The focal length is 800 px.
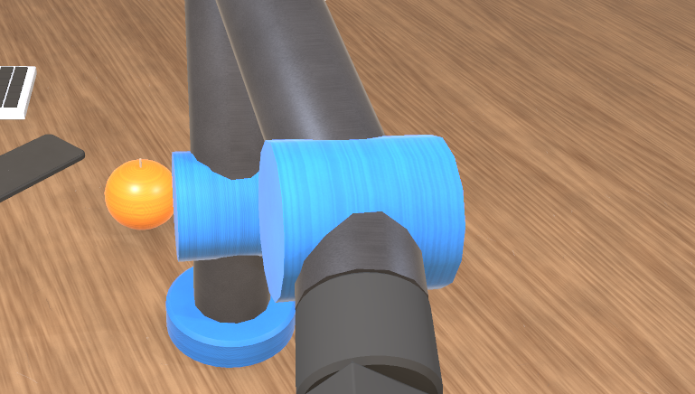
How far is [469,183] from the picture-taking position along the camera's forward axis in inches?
40.84

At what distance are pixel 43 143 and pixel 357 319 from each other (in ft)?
2.40

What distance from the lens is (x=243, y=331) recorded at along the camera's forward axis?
2.410 ft

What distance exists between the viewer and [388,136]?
48.4 cm

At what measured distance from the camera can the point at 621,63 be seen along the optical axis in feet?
4.58

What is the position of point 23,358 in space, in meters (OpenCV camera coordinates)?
(-0.294, 0.146, 0.727)

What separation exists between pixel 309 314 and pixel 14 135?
75.0 centimetres

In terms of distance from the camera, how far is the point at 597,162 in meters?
1.11

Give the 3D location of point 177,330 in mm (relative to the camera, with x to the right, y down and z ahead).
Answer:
(-156, 123, 736)

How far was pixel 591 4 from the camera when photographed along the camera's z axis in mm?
1623

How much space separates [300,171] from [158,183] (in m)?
0.46

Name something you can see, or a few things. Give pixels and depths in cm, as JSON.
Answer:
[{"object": "phone", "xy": [20, 169], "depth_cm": 94.8}]

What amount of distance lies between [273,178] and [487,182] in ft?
2.08

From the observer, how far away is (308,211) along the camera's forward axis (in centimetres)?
42.8

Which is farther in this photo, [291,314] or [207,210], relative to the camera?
[291,314]

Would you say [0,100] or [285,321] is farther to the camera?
[0,100]

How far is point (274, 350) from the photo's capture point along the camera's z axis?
2.465 feet
